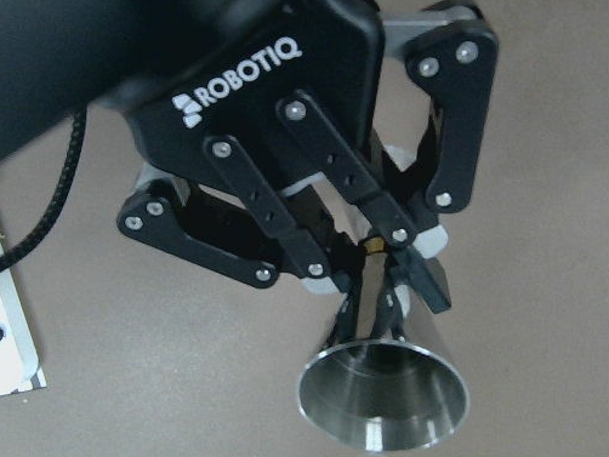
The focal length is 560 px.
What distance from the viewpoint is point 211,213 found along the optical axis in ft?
0.66

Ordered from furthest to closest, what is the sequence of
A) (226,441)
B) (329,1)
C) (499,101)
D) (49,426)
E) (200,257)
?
(49,426) > (226,441) > (499,101) > (200,257) > (329,1)

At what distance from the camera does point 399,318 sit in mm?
160

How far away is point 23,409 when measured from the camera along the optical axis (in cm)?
39.0

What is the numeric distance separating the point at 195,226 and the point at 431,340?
8.7 cm

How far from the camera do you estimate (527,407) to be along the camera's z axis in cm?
30.4

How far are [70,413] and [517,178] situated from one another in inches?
12.56

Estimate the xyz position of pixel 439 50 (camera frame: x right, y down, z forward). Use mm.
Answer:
(34, -45, 141)

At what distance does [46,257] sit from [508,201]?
0.930 ft

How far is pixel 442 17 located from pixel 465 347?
20.5 cm

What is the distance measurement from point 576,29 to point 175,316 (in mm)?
270

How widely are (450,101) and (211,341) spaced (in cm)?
23.9

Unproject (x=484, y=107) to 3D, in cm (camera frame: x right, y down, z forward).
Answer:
(4.9, -3.3, 15.1)

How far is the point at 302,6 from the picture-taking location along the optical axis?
0.14m

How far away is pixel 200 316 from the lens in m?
0.34

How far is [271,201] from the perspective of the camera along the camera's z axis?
0.566ft

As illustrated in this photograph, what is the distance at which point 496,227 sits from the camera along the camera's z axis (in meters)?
0.29

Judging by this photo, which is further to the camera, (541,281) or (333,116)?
(541,281)

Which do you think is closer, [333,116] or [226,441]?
[333,116]

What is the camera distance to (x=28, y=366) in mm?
373

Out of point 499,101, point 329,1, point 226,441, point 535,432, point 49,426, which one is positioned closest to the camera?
point 329,1

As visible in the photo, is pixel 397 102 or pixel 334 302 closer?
pixel 397 102

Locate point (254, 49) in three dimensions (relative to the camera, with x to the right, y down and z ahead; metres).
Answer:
(-0.013, -0.047, 0.145)
